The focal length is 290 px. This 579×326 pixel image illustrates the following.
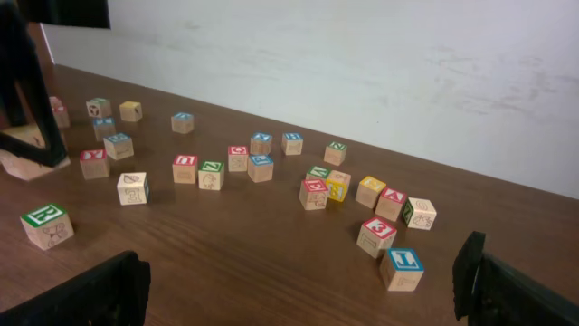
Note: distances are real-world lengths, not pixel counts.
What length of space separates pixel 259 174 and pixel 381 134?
293 millimetres

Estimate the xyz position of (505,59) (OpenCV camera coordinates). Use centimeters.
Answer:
(35.5, -16.7, 47.3)

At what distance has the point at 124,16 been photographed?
72.7cm

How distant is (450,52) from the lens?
1.636 ft

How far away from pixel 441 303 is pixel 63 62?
1111 millimetres

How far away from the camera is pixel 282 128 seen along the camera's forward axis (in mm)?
646

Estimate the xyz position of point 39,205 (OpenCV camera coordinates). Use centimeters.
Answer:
(-30.0, 5.2, 35.3)

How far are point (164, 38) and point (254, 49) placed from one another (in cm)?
24.7

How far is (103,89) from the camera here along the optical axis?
738 mm

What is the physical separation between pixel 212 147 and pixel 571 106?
59.7cm

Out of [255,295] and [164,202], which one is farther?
[164,202]

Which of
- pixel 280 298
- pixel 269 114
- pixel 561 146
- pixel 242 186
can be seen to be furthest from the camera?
pixel 269 114

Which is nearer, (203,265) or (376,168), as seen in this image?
(203,265)

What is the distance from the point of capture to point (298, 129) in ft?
2.12

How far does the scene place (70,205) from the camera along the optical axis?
0.36 metres

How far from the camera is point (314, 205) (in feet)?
1.32

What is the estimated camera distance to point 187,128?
0.57 metres

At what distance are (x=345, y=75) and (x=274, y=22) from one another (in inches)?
7.05

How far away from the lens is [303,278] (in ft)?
1.00

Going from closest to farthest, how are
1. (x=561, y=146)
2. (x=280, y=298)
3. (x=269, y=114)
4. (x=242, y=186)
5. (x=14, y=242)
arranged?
(x=280, y=298), (x=14, y=242), (x=242, y=186), (x=561, y=146), (x=269, y=114)

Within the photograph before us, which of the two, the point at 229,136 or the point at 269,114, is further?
the point at 269,114

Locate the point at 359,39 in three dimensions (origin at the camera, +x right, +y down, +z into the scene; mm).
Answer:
(135, -228, 544)

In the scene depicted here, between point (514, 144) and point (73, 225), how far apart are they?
68.2cm
